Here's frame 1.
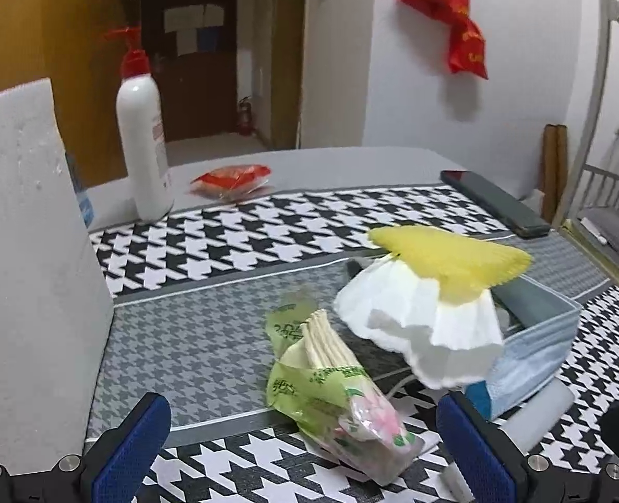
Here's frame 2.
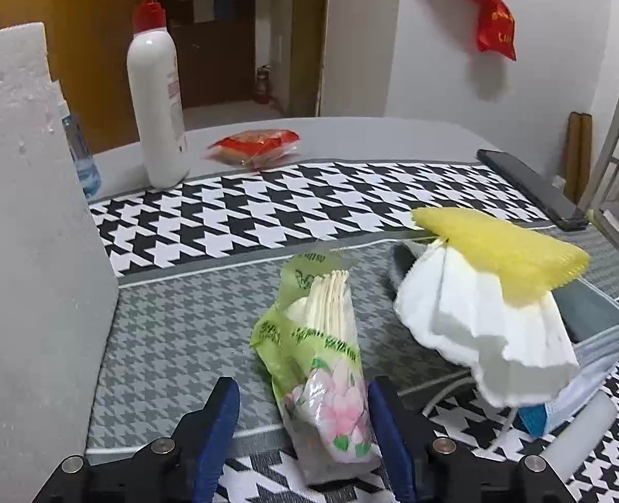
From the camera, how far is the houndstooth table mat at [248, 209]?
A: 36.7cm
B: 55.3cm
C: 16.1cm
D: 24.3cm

D

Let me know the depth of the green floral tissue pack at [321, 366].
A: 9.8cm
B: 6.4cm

A

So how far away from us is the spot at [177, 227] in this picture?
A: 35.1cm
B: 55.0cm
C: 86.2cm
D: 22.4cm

D

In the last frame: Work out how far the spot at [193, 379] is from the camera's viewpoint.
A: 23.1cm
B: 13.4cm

B

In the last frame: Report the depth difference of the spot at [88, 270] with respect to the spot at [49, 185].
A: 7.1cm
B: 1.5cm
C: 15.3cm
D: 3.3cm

D

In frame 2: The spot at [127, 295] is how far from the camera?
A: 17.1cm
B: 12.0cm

A

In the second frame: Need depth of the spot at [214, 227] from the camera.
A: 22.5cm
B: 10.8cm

A

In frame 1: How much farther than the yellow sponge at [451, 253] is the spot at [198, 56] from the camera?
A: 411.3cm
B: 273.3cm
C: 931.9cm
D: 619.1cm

B

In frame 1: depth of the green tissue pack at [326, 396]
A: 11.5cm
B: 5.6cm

A

